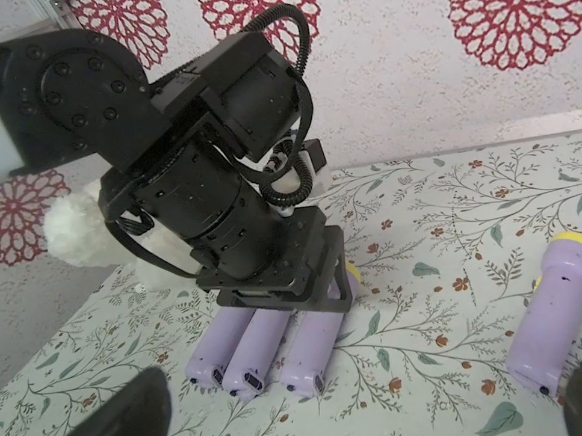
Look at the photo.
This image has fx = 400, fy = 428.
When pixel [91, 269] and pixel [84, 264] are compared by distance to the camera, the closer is pixel [84, 264].
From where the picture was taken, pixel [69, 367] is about 629 mm away.
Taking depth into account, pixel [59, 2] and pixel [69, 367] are 566 mm apart.
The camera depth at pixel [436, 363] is 347 mm.
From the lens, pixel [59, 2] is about 764 mm away.
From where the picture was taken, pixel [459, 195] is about 485 mm away.
